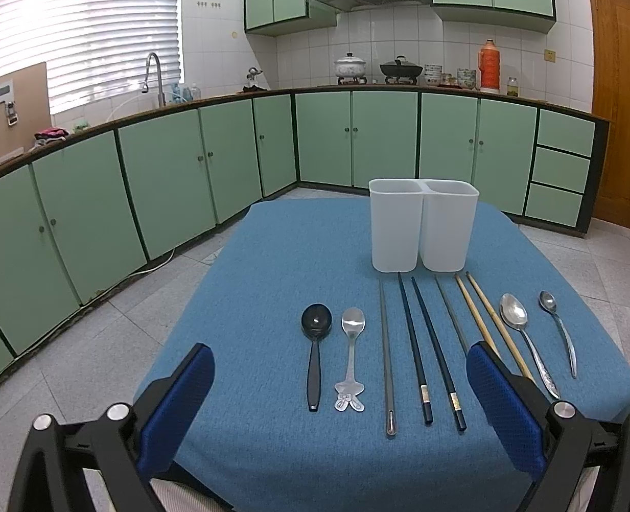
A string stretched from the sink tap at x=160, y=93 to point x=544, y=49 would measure 256.1 cm.
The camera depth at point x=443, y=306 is 35.7 cm.
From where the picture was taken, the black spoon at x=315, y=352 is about 31.1 cm away.
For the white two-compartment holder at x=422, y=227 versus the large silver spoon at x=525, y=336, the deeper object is the white two-compartment holder.
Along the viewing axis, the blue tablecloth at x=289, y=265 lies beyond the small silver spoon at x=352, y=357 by 16.2 cm.
